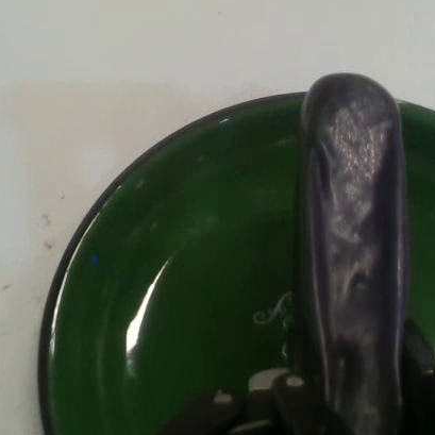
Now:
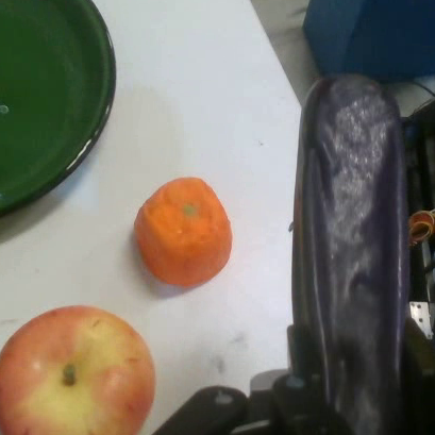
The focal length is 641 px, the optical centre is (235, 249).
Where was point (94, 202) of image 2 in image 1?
out of view
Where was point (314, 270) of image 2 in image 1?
moved
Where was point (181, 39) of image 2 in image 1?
out of view
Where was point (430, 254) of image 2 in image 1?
out of view
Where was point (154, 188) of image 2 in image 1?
out of view
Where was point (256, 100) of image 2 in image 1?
out of view
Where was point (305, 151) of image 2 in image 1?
moved
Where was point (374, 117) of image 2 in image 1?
moved
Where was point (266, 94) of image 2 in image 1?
out of view
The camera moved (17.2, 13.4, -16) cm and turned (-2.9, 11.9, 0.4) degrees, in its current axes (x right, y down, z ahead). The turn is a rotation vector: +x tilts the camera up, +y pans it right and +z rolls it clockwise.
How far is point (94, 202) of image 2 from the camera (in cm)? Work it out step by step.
In image 1: out of view, so can't triangulate
Depth ≈ 42.7 cm
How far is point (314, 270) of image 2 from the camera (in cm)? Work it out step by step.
In image 1: it moved, so can't triangulate
Depth ≈ 16.9 cm
